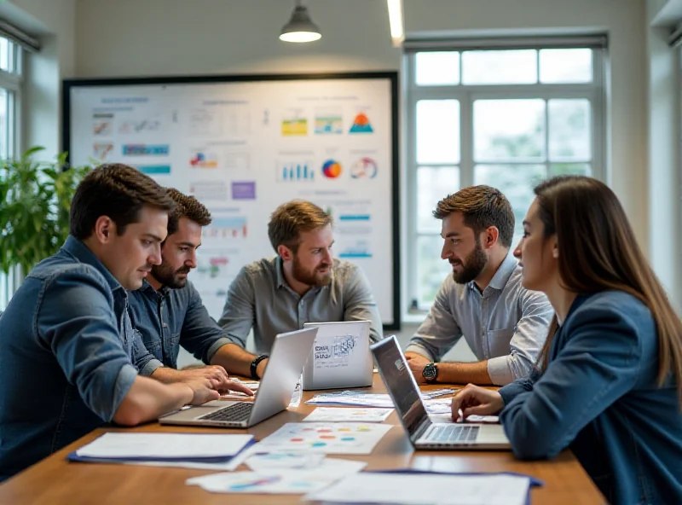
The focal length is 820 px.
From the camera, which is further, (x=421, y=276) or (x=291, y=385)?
(x=421, y=276)

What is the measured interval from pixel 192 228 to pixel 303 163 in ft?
6.66

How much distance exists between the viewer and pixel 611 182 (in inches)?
192

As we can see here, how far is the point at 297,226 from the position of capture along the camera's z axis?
3469 millimetres

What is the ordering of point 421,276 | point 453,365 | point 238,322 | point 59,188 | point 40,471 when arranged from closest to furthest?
1. point 40,471
2. point 453,365
3. point 238,322
4. point 59,188
5. point 421,276

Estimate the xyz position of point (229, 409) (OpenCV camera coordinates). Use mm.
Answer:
(-287, 405, 2102)

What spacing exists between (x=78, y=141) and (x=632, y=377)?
4386 mm

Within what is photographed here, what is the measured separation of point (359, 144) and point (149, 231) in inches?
118

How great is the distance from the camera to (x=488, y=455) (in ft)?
5.33

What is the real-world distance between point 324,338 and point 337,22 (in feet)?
9.87

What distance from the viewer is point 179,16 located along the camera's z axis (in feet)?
17.0

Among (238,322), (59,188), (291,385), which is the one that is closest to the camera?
(291,385)

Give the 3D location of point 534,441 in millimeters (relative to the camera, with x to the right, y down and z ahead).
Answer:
(371, 363, 1568)

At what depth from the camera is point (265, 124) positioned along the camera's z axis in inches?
200

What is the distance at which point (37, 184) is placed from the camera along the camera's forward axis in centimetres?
443

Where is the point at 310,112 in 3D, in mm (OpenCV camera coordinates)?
(-187, -869, 5055)

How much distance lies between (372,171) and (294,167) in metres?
0.48

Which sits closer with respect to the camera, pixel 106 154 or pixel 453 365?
pixel 453 365

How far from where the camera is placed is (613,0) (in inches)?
193

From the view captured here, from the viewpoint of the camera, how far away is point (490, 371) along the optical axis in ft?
8.64

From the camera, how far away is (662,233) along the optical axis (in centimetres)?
475

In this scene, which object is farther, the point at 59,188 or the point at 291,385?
the point at 59,188

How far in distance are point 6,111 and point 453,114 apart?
2766mm
